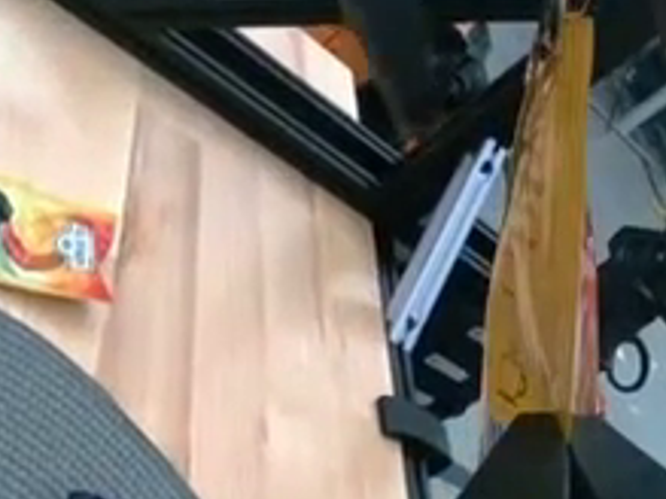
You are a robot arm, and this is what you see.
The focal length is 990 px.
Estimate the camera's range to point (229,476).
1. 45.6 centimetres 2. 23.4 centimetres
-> 1.
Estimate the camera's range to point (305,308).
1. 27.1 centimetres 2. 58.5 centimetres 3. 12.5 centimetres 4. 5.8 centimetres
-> 2.
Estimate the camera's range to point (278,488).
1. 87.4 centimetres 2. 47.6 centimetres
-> 2.
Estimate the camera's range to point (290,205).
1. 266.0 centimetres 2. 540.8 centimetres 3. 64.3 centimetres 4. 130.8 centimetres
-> 3.
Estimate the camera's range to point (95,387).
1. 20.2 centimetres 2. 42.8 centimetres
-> 2.
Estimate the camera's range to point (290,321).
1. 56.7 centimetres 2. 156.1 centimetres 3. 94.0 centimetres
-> 1.
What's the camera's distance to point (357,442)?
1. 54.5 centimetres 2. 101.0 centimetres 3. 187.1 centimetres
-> 1.
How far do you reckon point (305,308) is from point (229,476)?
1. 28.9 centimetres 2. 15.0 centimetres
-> 2.
